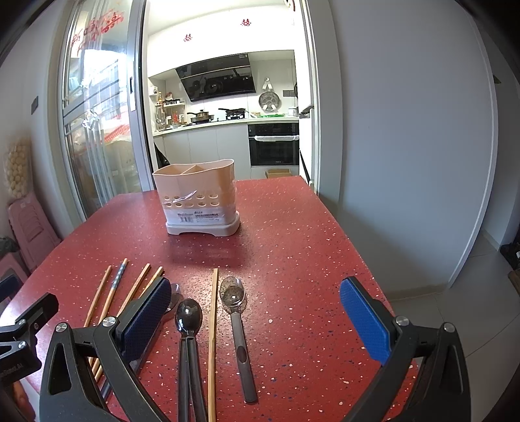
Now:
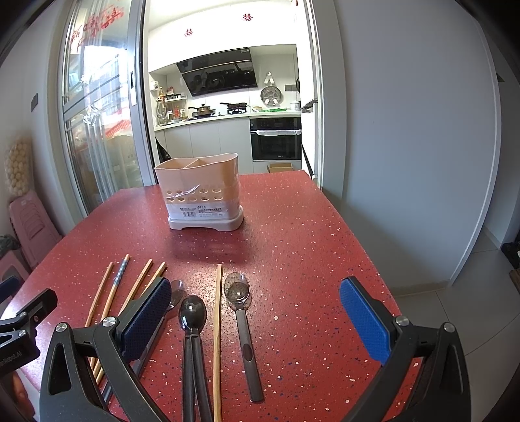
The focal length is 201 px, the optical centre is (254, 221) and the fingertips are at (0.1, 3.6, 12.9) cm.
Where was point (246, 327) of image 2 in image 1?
[241, 330]
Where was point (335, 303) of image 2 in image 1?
[329, 306]
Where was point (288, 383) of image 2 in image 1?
[281, 385]
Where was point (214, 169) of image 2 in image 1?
[211, 175]
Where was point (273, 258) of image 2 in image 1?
[268, 262]
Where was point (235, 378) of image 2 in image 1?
[230, 379]
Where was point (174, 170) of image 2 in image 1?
[171, 176]
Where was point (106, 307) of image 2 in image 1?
[104, 309]
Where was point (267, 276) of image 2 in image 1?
[262, 280]
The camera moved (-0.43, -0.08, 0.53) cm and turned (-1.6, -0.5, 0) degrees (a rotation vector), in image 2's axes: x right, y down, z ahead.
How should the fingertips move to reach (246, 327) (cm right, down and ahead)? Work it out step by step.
Match in image 1: (241, 330)
Lens distortion: too large to triangulate
Depth ≈ 19.5 cm
Right of the camera ≈ -0.9 cm
Down from the camera ≈ 11.4 cm
From the fingertips = (right, down, depth) - fingertips = (-0.9, 11.4, 19.5) - (0.1, 3.6, 12.9) = (-1.0, 7.8, 6.6) cm
Would the fingertips close on that exact spot? no
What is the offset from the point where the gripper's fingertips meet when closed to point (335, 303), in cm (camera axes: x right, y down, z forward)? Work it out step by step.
Match in image 1: (329, 306)
Lens distortion: too large to triangulate
Depth ≈ 21.3 cm
Right of the camera ≈ 9.7 cm
Down from the camera ≈ 9.8 cm
From the fingertips = (right, down, depth) - fingertips = (9.7, 9.8, 21.3) - (0.1, 3.6, 12.9) = (9.6, 6.2, 8.4) cm
Would the fingertips close on that exact spot? no
